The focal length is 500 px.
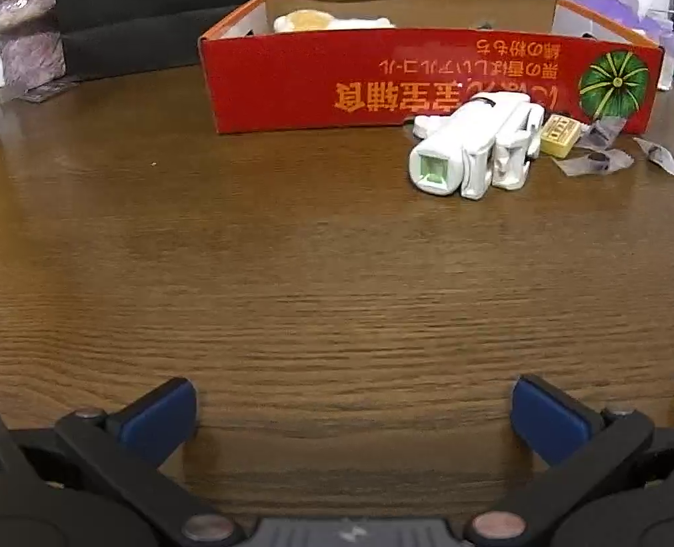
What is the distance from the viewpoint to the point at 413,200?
9.87 inches

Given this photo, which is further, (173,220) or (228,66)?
(228,66)

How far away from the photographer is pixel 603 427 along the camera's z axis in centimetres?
9.1

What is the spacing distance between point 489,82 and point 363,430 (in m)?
0.246

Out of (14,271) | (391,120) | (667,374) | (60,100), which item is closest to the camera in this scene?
(667,374)

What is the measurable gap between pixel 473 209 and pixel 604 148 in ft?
0.401

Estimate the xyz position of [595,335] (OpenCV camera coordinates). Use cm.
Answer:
(9.9, 2.4, 17.2)

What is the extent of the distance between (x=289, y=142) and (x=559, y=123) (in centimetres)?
17.6

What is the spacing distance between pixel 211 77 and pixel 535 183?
213 millimetres

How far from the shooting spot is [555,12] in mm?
445

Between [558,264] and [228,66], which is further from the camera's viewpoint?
[228,66]

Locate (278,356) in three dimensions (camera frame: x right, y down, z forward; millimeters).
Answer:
(-21, 30, 177)

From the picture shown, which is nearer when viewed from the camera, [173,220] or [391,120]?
[173,220]

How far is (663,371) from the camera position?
6.08 inches

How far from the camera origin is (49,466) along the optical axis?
0.081m

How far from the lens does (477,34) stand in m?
0.277

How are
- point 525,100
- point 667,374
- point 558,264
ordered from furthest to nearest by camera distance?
point 525,100
point 558,264
point 667,374

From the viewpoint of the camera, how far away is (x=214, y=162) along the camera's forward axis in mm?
300

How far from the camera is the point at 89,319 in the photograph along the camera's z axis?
197 millimetres

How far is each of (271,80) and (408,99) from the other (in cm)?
9.0

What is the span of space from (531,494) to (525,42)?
0.959 feet

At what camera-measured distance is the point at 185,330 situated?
7.46 inches

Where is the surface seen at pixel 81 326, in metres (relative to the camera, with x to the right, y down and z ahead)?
(-0.110, 0.023, 0.193)
